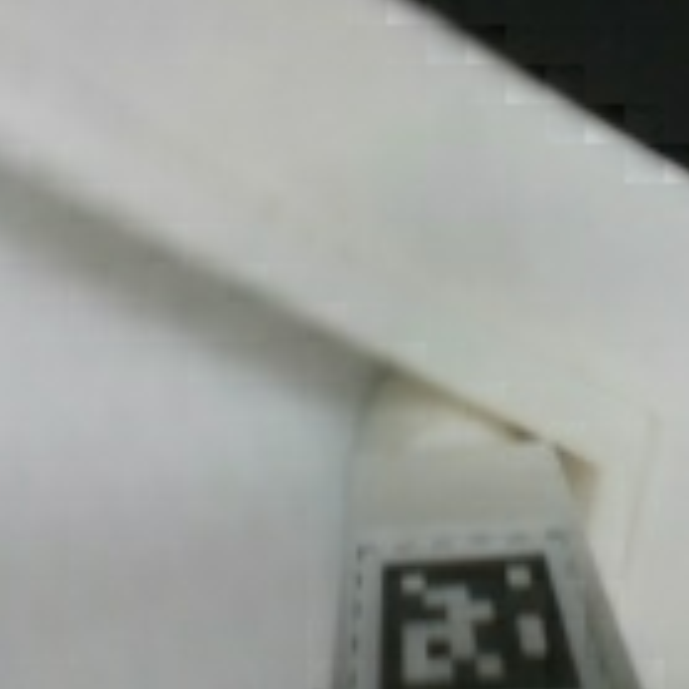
- Depth comparison between the point at (285, 101) and the point at (86, 458): which is farther? Tell me briefly.
- Farther: the point at (86, 458)
- How far is the point at (61, 66) to the point at (572, 260)? A rough figure will do. Tell me briefly.
- Roughly 72 millimeters.
- Could you work out the distance between the point at (285, 101) and the point at (86, 458)? A rough figure will do. Tell me briefly.
- 62 millimeters
- Estimate how far from the lens the point at (572, 260) is. A rough figure will do. Tell me briefly.
- Around 111 millimeters.
- Estimate the camera's range to the point at (394, 354). A rough figure will do. Tell me briefly.
- Estimated at 115 millimeters.
- I'm checking: the point at (96, 275) further than 300 millimeters from the camera?
- no
- The point at (161, 2) is how far from the camera? A rough figure will do. Tell me briefly.
- About 109 millimeters from the camera.
- What is the Euclidean distance between the point at (394, 354) and the point at (96, 275)? A rough figure will do. Tell me briefly.
- approx 58 millimeters
